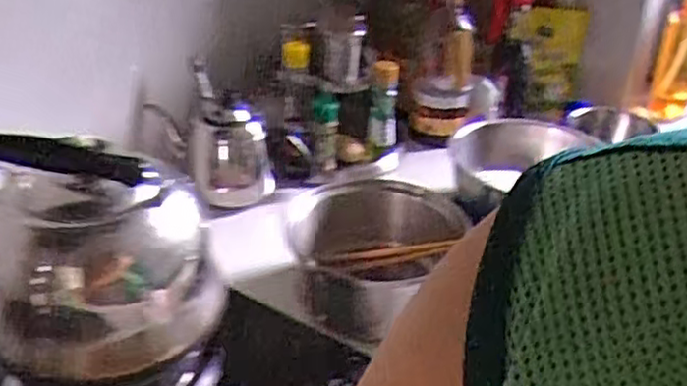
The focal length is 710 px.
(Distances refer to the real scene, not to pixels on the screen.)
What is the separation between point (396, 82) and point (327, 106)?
0.124 metres

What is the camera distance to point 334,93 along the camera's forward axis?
113.8 centimetres

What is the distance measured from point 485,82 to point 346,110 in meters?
0.284

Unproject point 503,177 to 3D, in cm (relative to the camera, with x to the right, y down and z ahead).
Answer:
(25.4, -2.5, 112.9)

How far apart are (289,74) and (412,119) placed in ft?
0.767

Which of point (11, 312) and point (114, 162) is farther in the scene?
point (11, 312)

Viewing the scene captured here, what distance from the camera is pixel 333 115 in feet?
3.667

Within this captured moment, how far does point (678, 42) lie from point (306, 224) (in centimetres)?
89.5

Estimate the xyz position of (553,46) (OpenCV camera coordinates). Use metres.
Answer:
(0.403, -0.281, 1.358)

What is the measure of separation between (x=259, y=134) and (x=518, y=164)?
1.367 ft

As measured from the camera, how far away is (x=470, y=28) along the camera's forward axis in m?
1.217

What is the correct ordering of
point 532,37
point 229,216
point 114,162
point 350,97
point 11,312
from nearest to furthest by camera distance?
point 114,162 < point 11,312 < point 229,216 < point 350,97 < point 532,37

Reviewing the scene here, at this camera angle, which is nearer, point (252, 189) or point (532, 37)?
point (252, 189)

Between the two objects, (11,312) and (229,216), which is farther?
(229,216)

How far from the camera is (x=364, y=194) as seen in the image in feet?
3.006

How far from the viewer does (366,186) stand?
931 mm

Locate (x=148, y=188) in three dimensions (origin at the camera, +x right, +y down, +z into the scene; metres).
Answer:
(-0.170, -0.004, 0.620)

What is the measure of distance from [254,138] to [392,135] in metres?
0.253

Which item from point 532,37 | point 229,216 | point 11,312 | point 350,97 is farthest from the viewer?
point 532,37

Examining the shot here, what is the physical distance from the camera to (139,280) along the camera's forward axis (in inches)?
24.80

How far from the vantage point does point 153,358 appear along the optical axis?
640 mm

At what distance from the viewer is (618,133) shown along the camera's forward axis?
45.62 inches

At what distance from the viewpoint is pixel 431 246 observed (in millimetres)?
856
